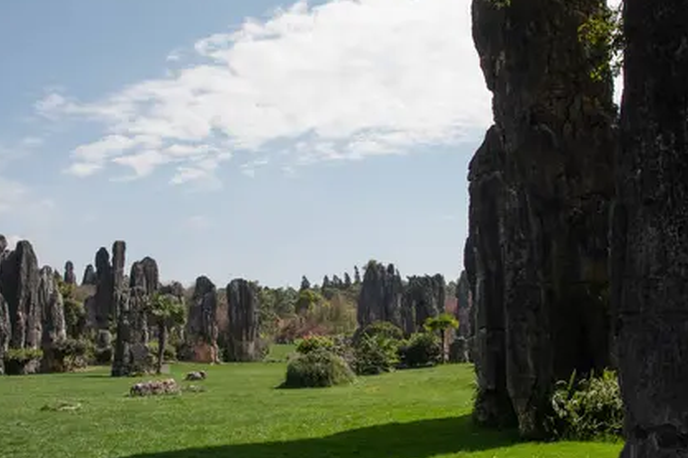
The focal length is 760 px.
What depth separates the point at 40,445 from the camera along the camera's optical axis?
14.3 m

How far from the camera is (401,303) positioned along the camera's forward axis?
79422 mm

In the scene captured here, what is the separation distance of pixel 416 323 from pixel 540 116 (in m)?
53.8

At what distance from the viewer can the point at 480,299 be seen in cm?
1720

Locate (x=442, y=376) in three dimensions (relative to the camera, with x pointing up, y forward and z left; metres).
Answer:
(-6.64, 34.26, -4.42)

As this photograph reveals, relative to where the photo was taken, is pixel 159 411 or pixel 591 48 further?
pixel 159 411

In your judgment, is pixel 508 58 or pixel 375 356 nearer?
pixel 508 58

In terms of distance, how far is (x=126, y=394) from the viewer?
2705cm

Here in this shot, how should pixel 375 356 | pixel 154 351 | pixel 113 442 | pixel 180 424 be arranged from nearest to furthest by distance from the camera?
pixel 113 442 → pixel 180 424 → pixel 375 356 → pixel 154 351

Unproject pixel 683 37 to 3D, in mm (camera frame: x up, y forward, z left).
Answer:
(1375, 5676, -2431)

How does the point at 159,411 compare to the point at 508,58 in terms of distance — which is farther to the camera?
the point at 159,411

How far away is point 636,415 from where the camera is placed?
568 centimetres

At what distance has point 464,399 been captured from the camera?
76.0ft

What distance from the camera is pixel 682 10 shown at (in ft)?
18.7

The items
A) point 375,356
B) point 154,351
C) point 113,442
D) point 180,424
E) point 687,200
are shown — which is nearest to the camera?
point 687,200

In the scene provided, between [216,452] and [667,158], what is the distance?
10320 millimetres

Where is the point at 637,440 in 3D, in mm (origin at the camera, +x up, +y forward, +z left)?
(-1558, 5678, -2148)

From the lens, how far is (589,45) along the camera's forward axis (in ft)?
52.5

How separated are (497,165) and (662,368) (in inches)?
511

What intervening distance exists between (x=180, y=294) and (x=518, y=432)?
57.5m

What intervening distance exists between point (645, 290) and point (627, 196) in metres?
0.75

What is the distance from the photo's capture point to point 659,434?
551 centimetres

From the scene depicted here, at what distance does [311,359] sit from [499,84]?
58.5 ft
